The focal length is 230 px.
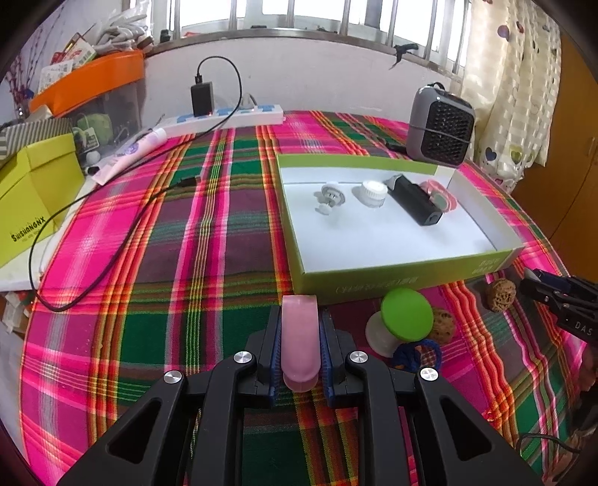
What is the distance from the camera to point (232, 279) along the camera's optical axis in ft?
0.51

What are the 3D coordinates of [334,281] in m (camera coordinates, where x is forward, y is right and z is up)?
(0.122, 0.019, -0.015)

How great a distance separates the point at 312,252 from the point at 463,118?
32.7cm

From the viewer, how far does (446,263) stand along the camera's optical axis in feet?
0.43

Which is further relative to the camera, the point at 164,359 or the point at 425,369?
the point at 164,359

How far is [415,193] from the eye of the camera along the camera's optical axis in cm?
20.7

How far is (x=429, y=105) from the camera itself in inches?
9.41

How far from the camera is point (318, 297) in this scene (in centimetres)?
13.4

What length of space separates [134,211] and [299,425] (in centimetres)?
24.4

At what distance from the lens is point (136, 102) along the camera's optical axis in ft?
1.17

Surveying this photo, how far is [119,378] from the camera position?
9.6 centimetres

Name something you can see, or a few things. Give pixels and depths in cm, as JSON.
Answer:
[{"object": "ribbed white cap", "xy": [372, 191], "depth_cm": 20.6}, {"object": "small white plug-shaped fitting", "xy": [328, 197], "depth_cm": 19.8}, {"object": "green-topped white knob", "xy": [406, 314], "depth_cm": 11.2}, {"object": "bench", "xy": [209, 239], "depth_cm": 17.7}]

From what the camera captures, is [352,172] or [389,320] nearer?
[389,320]

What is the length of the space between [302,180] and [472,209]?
0.705 ft

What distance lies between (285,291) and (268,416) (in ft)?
0.26

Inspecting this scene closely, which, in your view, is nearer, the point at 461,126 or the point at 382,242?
the point at 382,242

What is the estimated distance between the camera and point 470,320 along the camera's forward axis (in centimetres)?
13.9

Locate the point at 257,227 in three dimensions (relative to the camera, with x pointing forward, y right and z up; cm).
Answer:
(18.8, -3.4, 2.2)
